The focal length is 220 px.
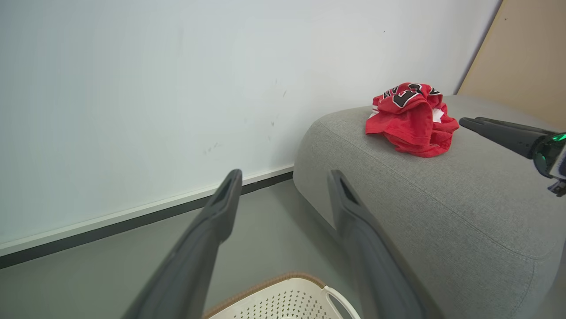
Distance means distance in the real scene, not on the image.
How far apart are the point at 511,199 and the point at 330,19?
1.887ft

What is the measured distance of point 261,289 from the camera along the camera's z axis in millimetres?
377

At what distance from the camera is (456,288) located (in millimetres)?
336

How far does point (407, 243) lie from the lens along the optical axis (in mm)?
391

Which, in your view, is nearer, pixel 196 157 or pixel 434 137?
pixel 434 137

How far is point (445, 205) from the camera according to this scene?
1.173 feet

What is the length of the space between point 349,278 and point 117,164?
633mm

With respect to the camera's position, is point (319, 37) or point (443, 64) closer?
point (319, 37)

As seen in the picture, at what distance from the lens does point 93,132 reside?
0.416 metres

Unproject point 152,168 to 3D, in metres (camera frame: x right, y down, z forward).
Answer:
(-0.332, 0.000, 0.523)

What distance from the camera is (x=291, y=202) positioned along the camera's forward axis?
742mm

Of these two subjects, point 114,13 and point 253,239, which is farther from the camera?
point 253,239

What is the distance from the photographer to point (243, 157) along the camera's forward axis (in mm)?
660

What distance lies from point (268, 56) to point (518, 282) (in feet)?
2.107

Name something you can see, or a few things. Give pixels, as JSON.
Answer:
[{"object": "tan panel", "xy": [525, 53]}]

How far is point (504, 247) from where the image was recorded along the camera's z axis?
304 mm

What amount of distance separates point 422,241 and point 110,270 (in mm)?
676

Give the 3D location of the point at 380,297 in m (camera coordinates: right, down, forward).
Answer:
(0.028, 0.038, 0.062)
